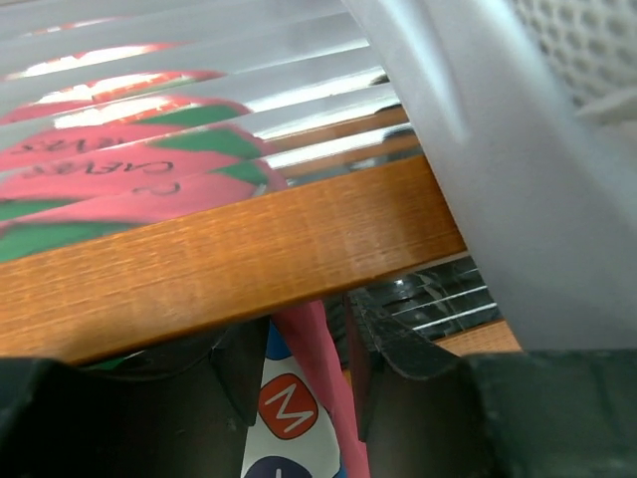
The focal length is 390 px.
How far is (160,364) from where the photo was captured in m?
0.07

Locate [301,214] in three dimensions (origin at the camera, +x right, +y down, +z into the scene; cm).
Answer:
(-0.3, -0.5, 6.7)

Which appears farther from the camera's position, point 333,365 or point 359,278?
point 333,365

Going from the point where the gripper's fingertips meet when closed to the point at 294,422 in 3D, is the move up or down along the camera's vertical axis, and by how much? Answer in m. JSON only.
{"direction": "down", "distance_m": 0.050}

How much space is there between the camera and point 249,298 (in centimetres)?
6.3

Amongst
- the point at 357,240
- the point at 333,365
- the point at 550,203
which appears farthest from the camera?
the point at 333,365

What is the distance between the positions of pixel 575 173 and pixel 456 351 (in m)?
0.17

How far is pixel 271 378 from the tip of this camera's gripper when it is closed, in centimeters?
3.7

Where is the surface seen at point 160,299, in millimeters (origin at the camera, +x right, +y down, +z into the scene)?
(-26, 9, 62)

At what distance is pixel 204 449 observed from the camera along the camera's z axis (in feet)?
0.23

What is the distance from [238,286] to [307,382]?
0.10 metres

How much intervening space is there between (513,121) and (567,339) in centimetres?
2.9

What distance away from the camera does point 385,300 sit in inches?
9.84

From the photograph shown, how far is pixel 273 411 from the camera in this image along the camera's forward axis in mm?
145

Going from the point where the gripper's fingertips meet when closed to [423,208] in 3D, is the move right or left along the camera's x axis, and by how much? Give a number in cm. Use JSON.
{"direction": "right", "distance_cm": 2.4}

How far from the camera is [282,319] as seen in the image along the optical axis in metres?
0.15

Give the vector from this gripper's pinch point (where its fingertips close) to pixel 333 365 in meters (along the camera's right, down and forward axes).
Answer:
(0.011, 0.032, 0.004)

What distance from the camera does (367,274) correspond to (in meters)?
0.07

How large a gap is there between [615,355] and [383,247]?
37 mm

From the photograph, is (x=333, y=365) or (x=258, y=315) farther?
(x=333, y=365)

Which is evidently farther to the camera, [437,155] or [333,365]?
[333,365]

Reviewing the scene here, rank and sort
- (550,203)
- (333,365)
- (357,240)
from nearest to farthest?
1. (550,203)
2. (357,240)
3. (333,365)

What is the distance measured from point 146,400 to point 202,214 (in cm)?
3.0

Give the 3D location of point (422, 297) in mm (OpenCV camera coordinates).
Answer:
(66, 34, 255)

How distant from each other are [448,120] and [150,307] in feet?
0.18

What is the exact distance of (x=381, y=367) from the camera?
0.07 metres

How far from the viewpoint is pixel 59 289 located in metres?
0.06
